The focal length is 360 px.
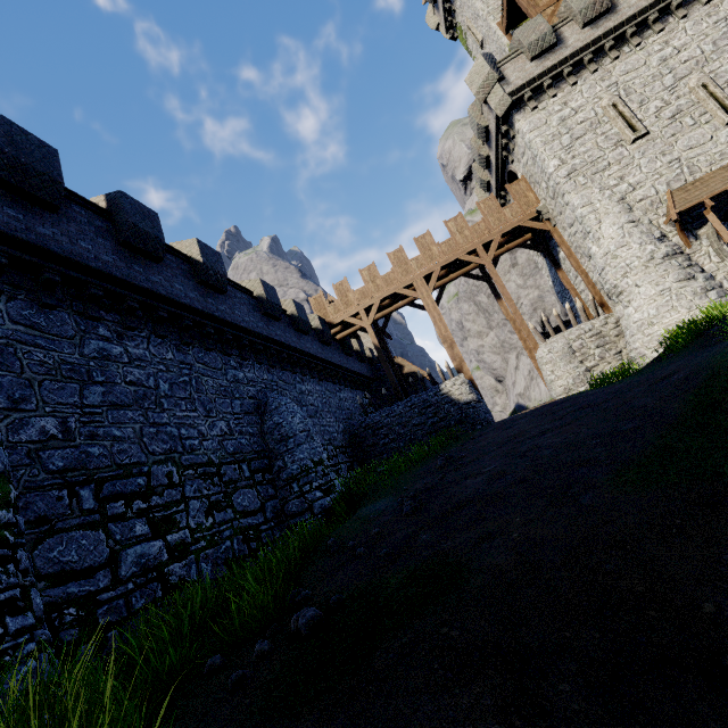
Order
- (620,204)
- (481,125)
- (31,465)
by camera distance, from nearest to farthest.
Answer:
1. (31,465)
2. (620,204)
3. (481,125)

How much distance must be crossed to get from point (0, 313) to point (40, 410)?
2159 millimetres

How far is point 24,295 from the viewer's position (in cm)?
798

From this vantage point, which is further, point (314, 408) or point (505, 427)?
point (314, 408)

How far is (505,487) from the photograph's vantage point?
6539 millimetres

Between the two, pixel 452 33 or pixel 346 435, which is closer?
pixel 346 435

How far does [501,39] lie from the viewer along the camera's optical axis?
76.5 feet

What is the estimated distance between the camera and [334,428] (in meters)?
20.1

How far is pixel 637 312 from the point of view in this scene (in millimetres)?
15688

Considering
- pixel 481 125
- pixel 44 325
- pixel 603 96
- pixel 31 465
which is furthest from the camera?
pixel 481 125

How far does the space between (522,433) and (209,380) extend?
10.2 m

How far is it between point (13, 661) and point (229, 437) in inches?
309

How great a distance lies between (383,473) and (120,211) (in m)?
13.0

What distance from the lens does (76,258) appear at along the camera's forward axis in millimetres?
8961

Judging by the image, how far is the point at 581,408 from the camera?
34.8 feet

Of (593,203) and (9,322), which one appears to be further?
(593,203)

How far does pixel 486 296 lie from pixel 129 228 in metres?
51.1

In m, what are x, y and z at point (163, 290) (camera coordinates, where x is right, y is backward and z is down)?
(-6.32, -11.45, -2.31)

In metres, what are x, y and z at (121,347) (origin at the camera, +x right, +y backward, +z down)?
(-6.45, -9.66, -0.44)

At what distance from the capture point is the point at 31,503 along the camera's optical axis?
21.1 ft

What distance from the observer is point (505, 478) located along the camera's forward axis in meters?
7.11

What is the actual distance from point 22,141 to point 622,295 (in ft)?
69.5

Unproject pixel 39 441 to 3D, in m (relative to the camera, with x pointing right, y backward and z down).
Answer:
(-6.22, -6.97, 1.49)
